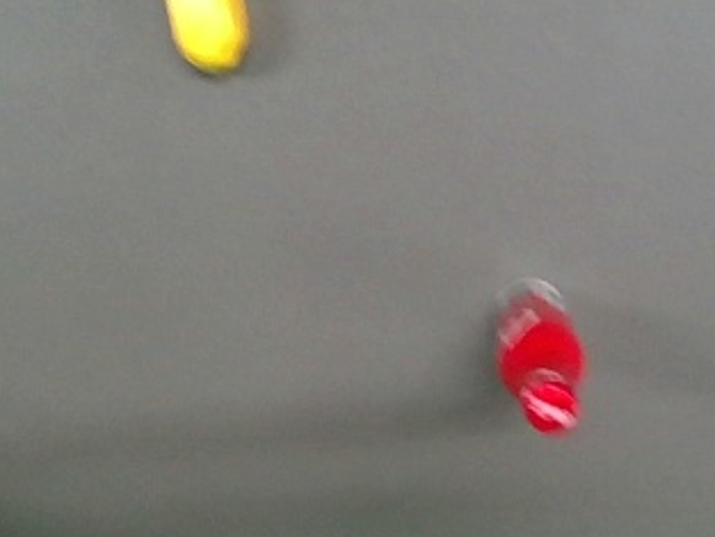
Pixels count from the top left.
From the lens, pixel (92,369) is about 66.7 cm away.
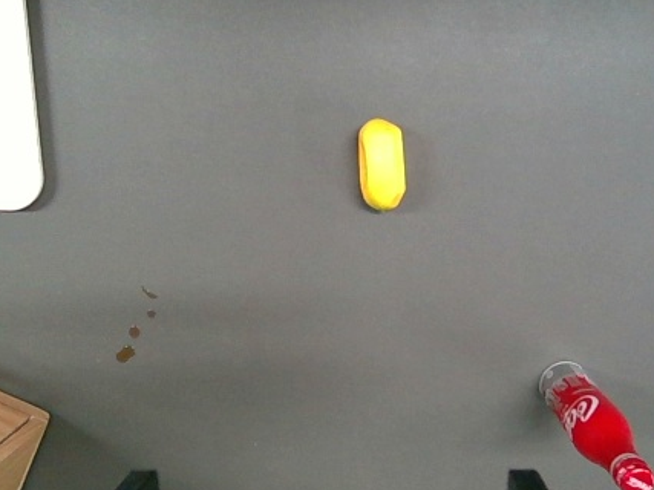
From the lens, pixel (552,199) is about 57.5 cm away.
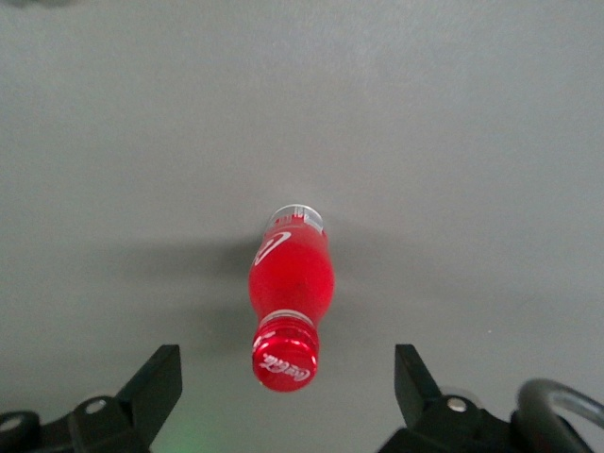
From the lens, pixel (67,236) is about 31.4 cm away.
